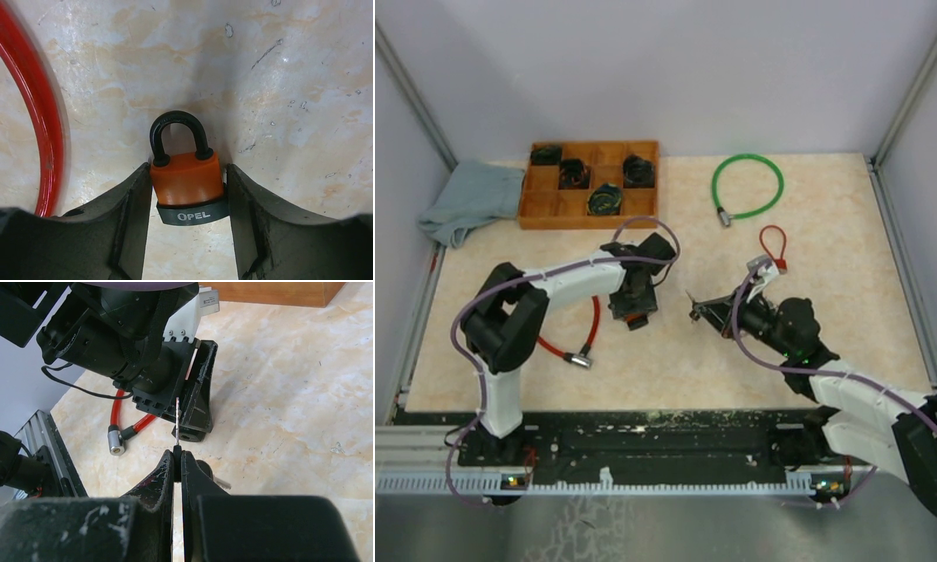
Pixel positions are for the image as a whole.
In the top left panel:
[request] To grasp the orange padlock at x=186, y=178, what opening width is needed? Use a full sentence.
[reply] The true width of the orange padlock at x=186, y=178 is 4.0 cm.
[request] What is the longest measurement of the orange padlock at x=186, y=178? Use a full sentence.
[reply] The overall length of the orange padlock at x=186, y=178 works out to 7.1 cm.
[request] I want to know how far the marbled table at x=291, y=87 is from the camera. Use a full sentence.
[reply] The camera is separated from the marbled table at x=291, y=87 by 12.1 cm.
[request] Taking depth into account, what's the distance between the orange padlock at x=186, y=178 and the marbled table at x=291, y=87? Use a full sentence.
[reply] The vector from the orange padlock at x=186, y=178 to the marbled table at x=291, y=87 has a length of 7.5 cm.
